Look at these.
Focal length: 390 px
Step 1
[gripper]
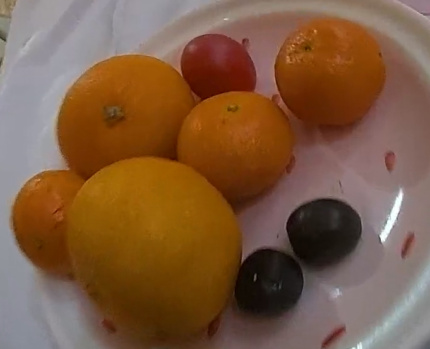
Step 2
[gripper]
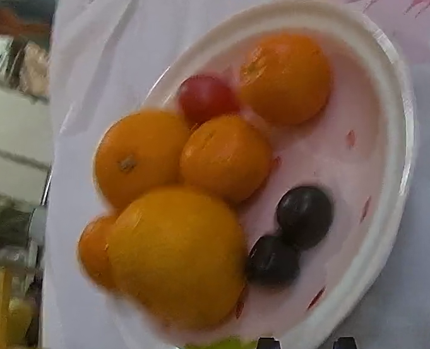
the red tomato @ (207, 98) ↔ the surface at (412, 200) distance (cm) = 12.5
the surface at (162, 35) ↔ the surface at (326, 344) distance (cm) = 28.0
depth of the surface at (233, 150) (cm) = 17.3
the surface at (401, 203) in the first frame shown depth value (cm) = 12.4
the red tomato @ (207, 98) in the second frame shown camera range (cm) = 21.1
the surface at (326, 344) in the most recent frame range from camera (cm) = 12.5
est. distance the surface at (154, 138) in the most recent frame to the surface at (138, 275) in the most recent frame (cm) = 7.7
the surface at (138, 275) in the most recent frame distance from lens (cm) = 15.1
